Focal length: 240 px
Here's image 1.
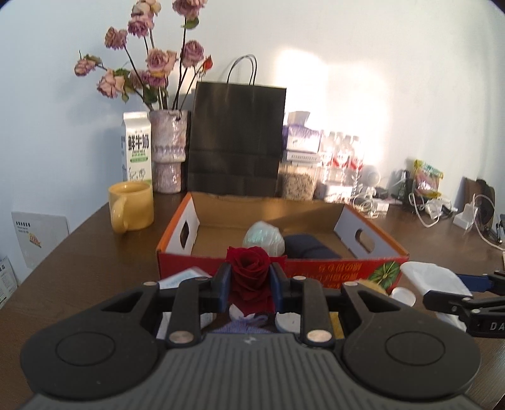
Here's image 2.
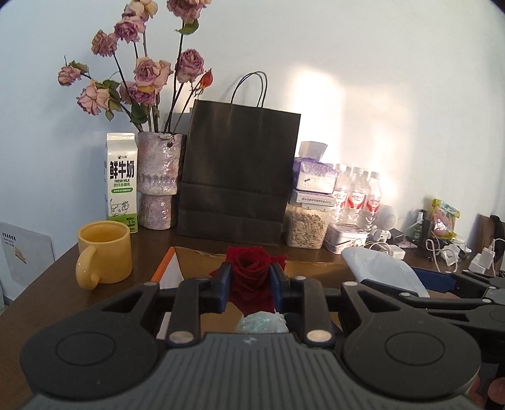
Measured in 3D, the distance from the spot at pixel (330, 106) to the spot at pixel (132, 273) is 0.639 m.
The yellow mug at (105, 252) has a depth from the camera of 0.301 m.
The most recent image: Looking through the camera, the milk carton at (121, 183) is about 0.461 m away.
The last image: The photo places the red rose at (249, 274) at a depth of 0.141 m.
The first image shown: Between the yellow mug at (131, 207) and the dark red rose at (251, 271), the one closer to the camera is the dark red rose.
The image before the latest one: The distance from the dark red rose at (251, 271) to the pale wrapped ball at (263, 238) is 0.198 m.
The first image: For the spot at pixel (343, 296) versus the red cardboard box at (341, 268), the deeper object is the red cardboard box at (341, 268).
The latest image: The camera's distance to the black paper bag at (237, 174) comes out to 0.534 m.
